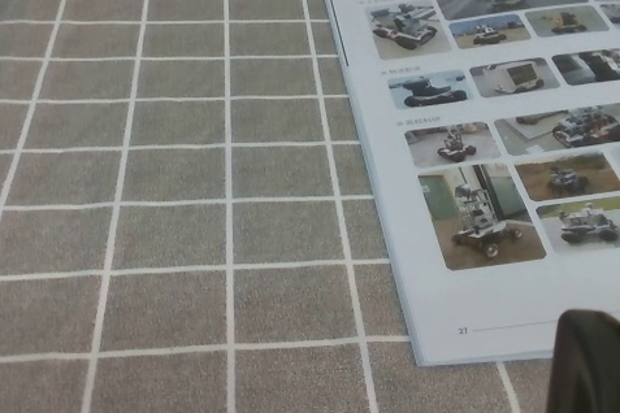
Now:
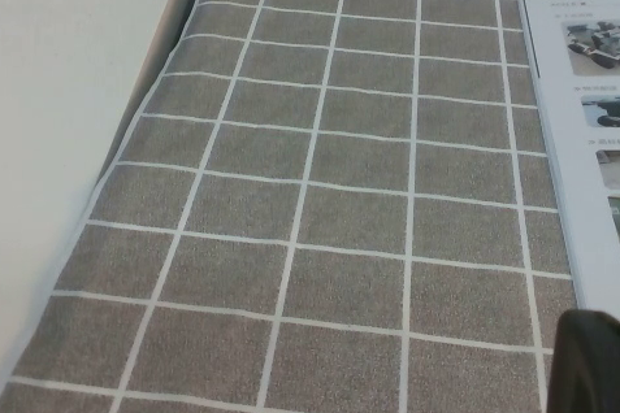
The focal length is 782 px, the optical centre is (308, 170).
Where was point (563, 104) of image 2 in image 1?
[372, 89]
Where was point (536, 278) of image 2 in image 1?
[356, 267]
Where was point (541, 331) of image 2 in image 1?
[363, 320]
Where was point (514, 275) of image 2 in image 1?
[335, 268]
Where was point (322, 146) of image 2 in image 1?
[134, 162]
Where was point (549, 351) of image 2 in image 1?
[374, 338]
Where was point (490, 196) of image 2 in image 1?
[308, 191]
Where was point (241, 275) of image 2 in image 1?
[51, 315]
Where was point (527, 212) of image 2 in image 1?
[344, 202]
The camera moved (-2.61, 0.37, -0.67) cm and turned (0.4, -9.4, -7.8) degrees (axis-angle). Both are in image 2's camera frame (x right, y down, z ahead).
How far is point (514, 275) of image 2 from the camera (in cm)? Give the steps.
Match in image 1: (335, 268)
Lens distortion: small
With the camera's turn undone = (335, 268) rotated by (-0.4, 9.4, 7.8) degrees = (451, 287)
Disparity in x = 451 - 514 = -63 px
Pixels from centre = 451 - 308 = 143 px
Depth = (focal length * move right - pixels from centre * move ahead) / disparity = (782 * (-2.61) - 143 * (-0.67)) / (-63) = (-2041.02 - (-95.81)) / (-63) = -1945.21 / (-63) = 30.9 cm
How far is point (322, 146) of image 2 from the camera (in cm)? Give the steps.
Match in image 1: (134, 162)
Lens distortion: small
With the camera's turn undone = (134, 162) rotated by (-0.4, 9.4, 7.8) degrees = (267, 153)
Disparity in x = 267 - 322 = -55 px
Pixels from centre = 267 - 308 = -41 px
Depth = (focal length * move right - pixels from centre * move ahead) / disparity = (782 * (-2.61) - (-41) * (-0.67)) / (-55) = (-2041.02 - 27.47) / (-55) = -2068.49 / (-55) = 37.6 cm
